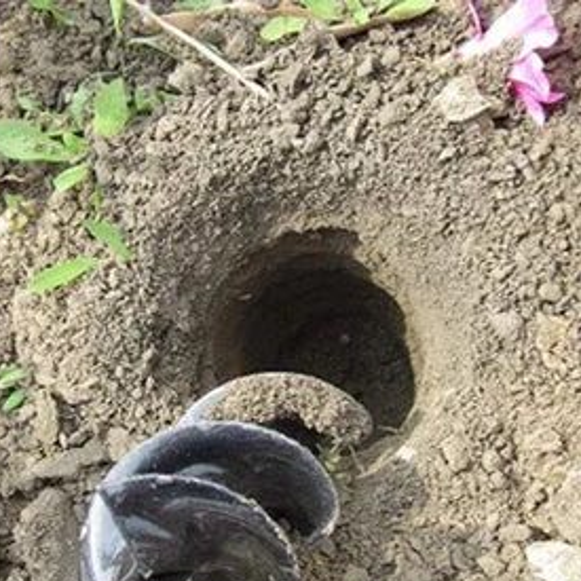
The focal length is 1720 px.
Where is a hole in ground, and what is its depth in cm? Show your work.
Location: (315, 324)
Endpoints: (229, 277), (415, 381)
Size in the image = √((415 - 229)² + (381 - 277)²) = 213 px
Actual size ≈ 8.9 cm
Depth = focal length · actual size / size in the image = 1720 · 8.9 / 213 = 71.9 cm
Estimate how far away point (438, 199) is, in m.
0.610
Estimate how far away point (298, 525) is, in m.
0.575
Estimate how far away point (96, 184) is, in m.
0.617
